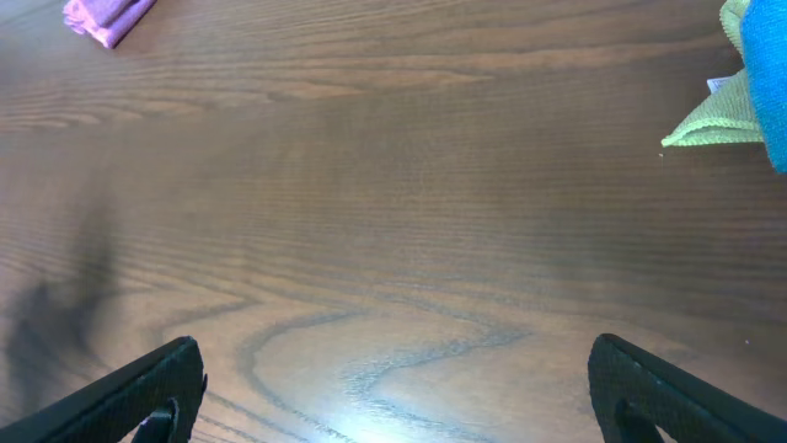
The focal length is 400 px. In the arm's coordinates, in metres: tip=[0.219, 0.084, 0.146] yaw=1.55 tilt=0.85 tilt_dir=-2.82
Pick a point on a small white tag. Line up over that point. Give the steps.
Small white tag: pixel (715, 81)
Spot straight below the gripper: (486, 370)
Error right in the picture ≈ 0.148 m
Error up in the picture ≈ 0.163 m
Picture right, in the arm's axes = (cos(yaw), sin(yaw)) = (cos(1.55), sin(1.55)) = (0.021, 1.000)
Picture up, in the arm's axes = (-sin(yaw), cos(yaw)) = (-1.000, 0.021)
Move = error right × picture right + error up × picture up = 0.148 × (0.021, 1.000) + 0.163 × (-1.000, 0.021) = (-0.160, 0.151) m
Goal = tip + move = (0.219, 0.084) + (-0.160, 0.151) = (0.059, 0.235) m
Length of the move = √((-0.160)² + 0.151²) = 0.220 m
Lined up to begin with (within 0.02 m)? 0.220 ≥ 0.02, so no
